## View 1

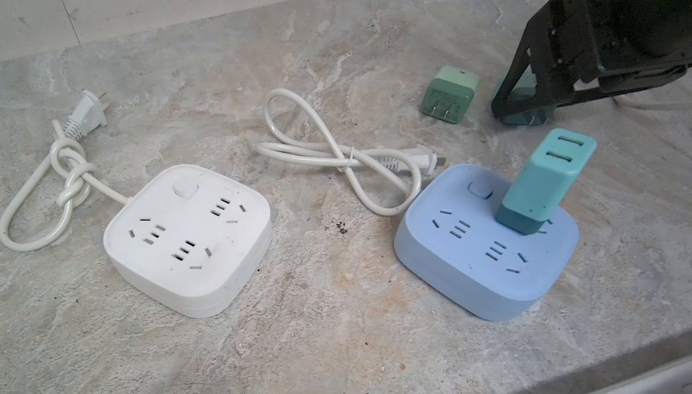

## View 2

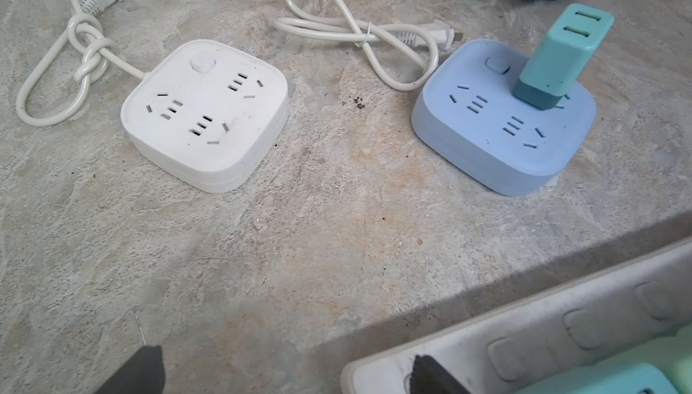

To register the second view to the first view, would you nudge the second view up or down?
Down.
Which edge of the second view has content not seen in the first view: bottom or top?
Bottom.
